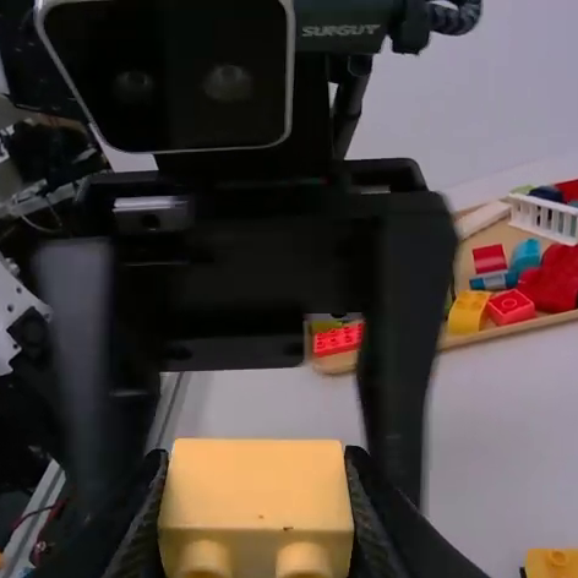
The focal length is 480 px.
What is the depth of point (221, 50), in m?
0.08
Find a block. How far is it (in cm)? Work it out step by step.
Pixel: (256, 496)
Edges: (159, 513), (352, 513)
Size in the image = 352 - 159 = 193 px
True size ≈ 3.1 cm
Distance from the camera = focal length * true size / size in the image = 480 * 3.1 / 193 = 7.7 cm
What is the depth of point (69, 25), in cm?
7.8
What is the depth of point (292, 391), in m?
0.52
